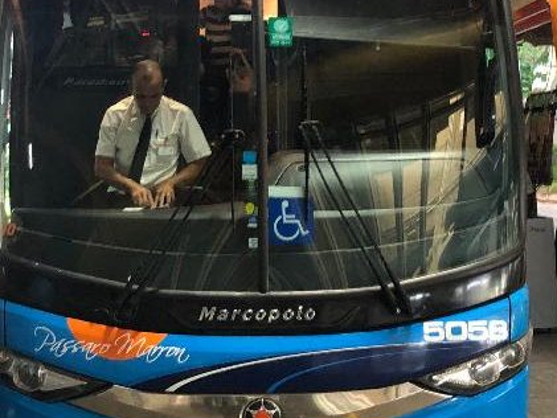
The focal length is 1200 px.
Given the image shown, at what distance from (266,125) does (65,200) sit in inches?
37.5

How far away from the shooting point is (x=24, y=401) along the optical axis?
5160 millimetres

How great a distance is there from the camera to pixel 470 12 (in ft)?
18.0

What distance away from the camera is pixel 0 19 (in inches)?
212

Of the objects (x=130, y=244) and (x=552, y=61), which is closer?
(x=130, y=244)

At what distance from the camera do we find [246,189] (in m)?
5.17

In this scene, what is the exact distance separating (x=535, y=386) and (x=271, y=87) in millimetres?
4827

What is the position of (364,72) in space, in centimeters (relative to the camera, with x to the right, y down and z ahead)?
(38, -61, 534)

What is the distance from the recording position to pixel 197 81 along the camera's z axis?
530cm

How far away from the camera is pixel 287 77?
17.3ft

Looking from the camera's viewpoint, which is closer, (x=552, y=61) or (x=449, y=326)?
(x=449, y=326)

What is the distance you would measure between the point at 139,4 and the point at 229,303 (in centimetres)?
141

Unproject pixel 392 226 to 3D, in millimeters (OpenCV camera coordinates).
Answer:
(496, 77, 5228)

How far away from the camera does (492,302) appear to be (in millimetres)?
5332

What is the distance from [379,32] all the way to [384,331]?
53.2 inches

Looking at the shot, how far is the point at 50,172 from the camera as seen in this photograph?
17.5 ft

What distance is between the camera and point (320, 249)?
17.0 feet

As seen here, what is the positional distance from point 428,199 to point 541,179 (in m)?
7.95

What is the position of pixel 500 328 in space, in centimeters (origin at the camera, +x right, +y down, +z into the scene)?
(99, 53, 533)

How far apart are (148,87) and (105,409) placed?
4.64 ft
